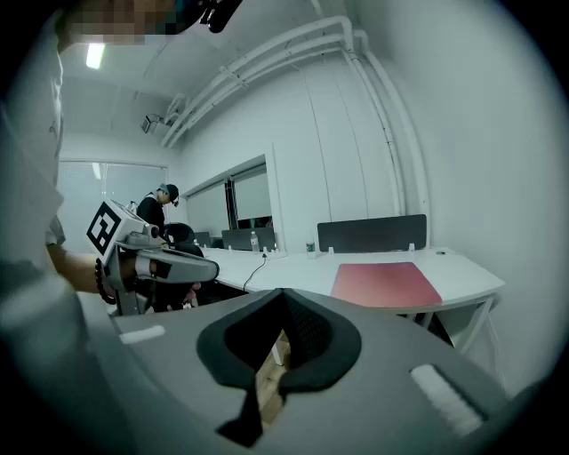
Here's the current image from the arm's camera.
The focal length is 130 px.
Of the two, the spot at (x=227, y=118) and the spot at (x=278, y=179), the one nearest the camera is the spot at (x=278, y=179).
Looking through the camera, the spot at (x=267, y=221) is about 157 cm away.
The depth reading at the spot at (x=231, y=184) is 174 cm.
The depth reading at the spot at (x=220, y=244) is 183 cm.
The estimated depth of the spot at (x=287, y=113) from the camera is 112 cm.
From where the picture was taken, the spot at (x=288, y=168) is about 119 cm away.
